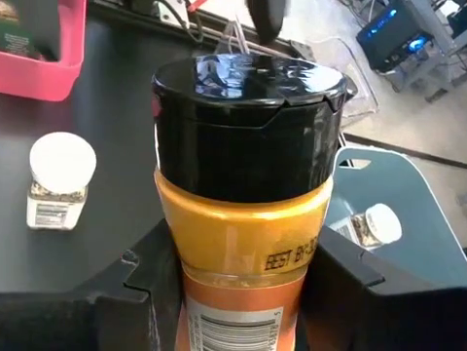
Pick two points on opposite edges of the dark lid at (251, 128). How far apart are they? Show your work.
Physical span ≈ 3.7 cm
Endpoints: (156, 128), (338, 128)
Span in the image = 338 - 156 = 182 px
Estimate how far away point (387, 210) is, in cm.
38.3
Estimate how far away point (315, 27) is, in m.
2.920
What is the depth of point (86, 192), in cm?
25.6
